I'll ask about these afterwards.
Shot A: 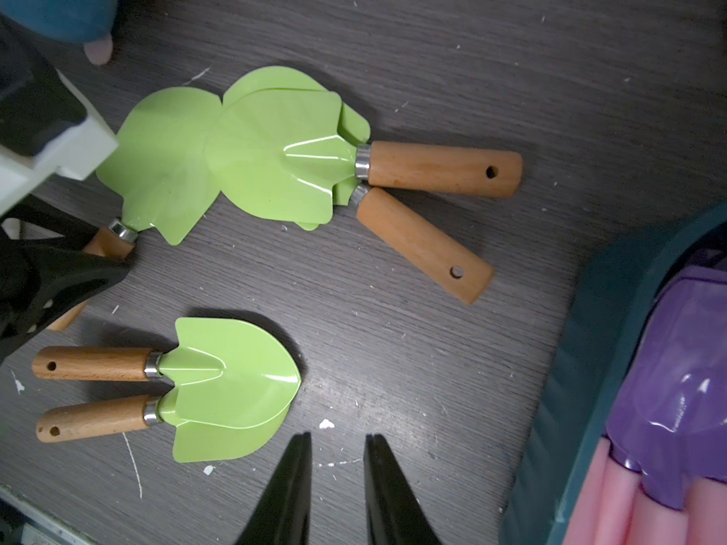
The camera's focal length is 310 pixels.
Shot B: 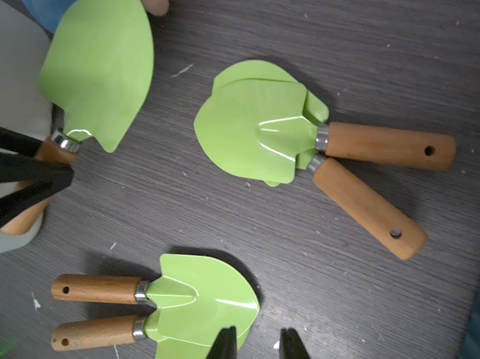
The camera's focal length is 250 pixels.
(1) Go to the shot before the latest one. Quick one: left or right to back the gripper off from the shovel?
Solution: right
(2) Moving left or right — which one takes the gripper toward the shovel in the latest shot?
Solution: left
